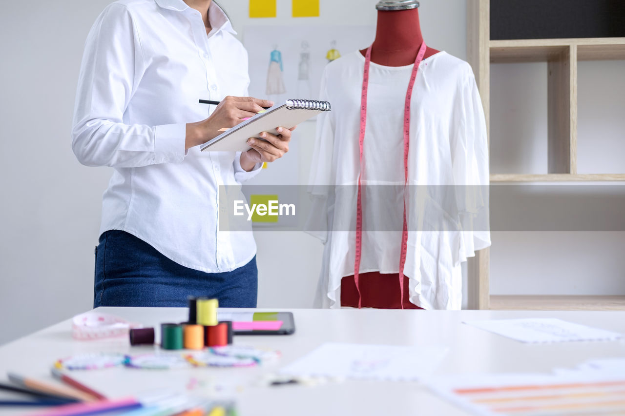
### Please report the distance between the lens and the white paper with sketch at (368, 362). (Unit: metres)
1.353

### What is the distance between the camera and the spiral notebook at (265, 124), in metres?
1.867

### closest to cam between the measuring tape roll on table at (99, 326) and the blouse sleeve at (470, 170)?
measuring tape roll on table

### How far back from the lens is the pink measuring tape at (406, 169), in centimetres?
233.9

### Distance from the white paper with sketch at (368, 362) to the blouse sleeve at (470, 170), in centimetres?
114.3

